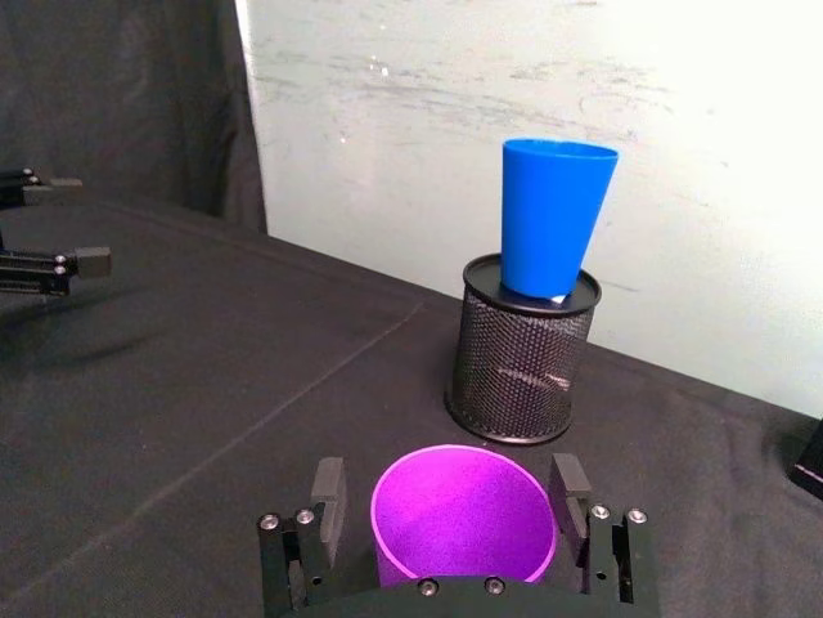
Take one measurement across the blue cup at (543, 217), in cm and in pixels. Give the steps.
Physical span ~ 5.1 cm
Endpoints: (502, 209), (594, 228)
Span in the image = sqrt((594 - 502)**2 + (228 - 209)**2) = 94 px
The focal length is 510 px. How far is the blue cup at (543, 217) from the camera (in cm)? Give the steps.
Distance = focal length * physical span / span in the image = 510 * 5.1 / 94 = 27.7 cm
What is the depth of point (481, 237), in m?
0.78
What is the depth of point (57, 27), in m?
0.67
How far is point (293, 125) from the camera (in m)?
0.92
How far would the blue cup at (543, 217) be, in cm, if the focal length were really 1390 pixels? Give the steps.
Distance = focal length * physical span / span in the image = 1390 * 5.1 / 94 = 75.4 cm
